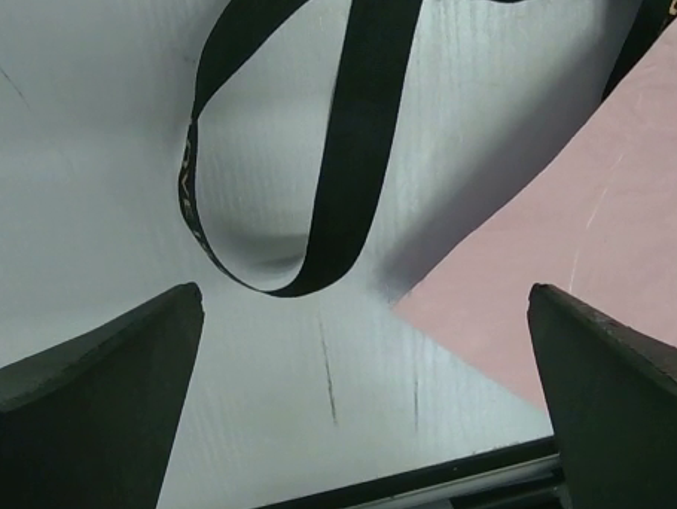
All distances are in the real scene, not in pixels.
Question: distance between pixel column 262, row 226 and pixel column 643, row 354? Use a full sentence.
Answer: Between pixel column 262, row 226 and pixel column 643, row 354, the distance is 153 millimeters.

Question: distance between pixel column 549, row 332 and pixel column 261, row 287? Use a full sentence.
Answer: Between pixel column 549, row 332 and pixel column 261, row 287, the distance is 130 millimeters.

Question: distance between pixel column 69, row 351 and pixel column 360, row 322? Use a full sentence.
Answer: Between pixel column 69, row 351 and pixel column 360, row 322, the distance is 162 millimeters.

